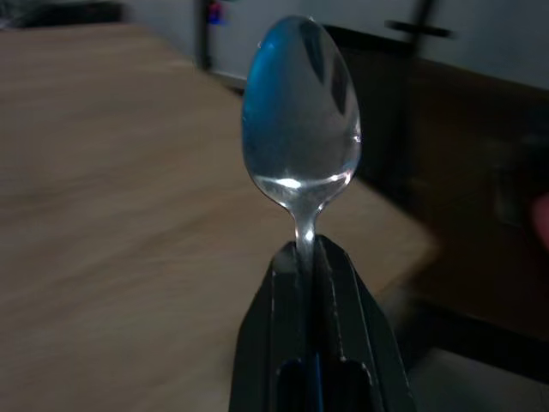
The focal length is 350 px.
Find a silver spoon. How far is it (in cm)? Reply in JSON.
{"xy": [300, 112], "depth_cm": 11.8}
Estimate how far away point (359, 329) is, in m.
0.069
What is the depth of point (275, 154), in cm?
11.9
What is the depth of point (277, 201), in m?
0.120
